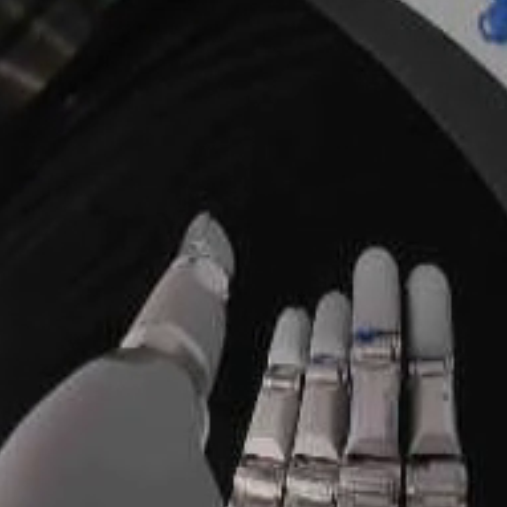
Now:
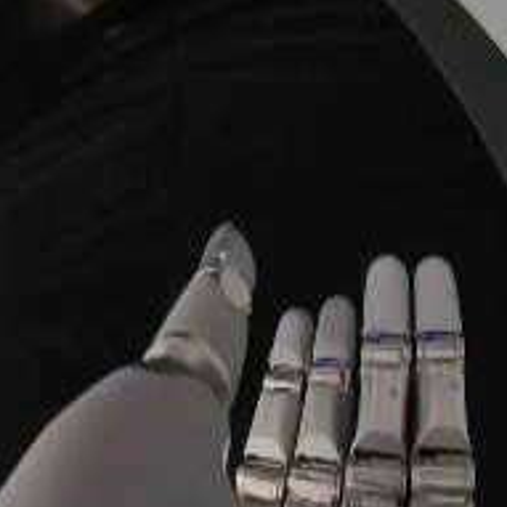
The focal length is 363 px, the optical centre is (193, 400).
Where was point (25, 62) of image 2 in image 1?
out of view
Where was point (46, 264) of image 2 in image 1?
[39, 332]
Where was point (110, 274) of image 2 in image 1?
[100, 327]
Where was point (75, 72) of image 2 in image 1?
[42, 148]
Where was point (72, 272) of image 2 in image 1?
[65, 333]
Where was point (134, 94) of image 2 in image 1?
[99, 154]
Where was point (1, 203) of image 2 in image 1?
out of view
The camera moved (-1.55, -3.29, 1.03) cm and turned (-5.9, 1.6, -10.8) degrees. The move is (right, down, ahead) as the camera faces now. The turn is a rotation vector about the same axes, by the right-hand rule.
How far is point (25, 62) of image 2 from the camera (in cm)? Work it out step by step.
In image 1: out of view, so can't triangulate
Depth by eye ≈ 100.6 cm
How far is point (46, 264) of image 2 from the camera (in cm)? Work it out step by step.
In image 1: (39, 332)
Lens distortion: too large to triangulate
Depth by eye ≈ 87.3 cm
